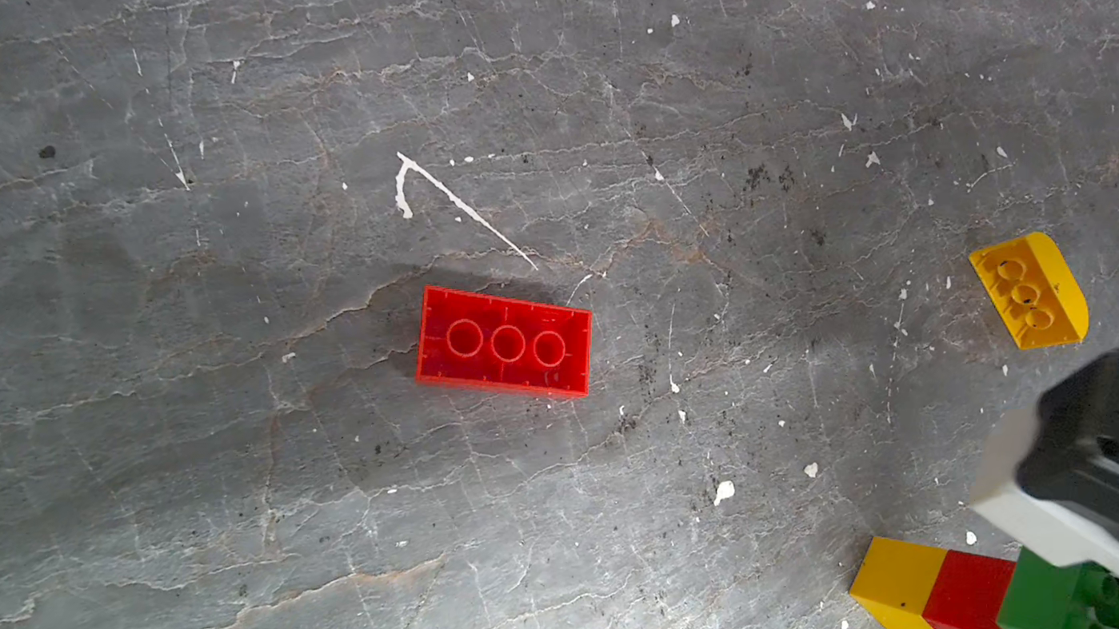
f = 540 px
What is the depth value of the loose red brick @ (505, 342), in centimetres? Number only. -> 20.2
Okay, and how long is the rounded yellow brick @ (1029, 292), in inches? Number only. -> 2.6
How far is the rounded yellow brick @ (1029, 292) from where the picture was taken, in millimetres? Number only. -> 306
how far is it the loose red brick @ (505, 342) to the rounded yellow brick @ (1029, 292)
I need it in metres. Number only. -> 0.308
